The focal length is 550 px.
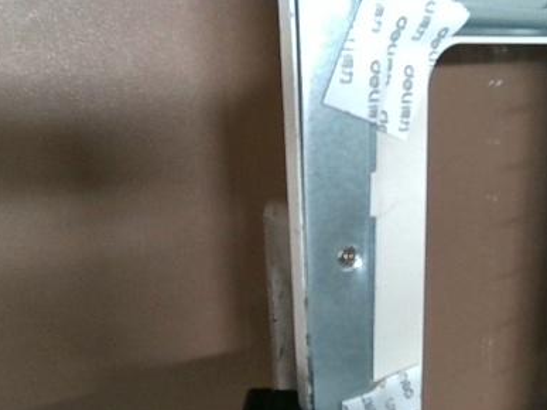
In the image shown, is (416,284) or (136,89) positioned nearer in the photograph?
(416,284)

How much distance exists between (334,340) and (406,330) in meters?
0.022

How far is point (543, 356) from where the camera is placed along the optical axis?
0.248 m

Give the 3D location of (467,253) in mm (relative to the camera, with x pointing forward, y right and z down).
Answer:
(217, 79, 20)

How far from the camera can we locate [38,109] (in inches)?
5.91

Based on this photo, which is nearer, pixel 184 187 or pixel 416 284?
pixel 416 284

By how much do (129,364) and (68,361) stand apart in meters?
0.018

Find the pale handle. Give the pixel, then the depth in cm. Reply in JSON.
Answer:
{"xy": [277, 294], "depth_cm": 15.3}

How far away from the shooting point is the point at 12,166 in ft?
0.492

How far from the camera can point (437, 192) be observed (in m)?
0.205

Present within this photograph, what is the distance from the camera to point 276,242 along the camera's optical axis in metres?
0.153

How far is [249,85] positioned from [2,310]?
9.6 centimetres

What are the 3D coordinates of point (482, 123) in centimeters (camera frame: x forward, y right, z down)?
(20.7, 8.1, -3.2)

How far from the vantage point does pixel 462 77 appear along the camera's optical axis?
0.200 meters

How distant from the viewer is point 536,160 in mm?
222

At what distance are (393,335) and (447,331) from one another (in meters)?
0.096

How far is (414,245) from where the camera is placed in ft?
0.444

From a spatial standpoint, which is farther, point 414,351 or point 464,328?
point 464,328
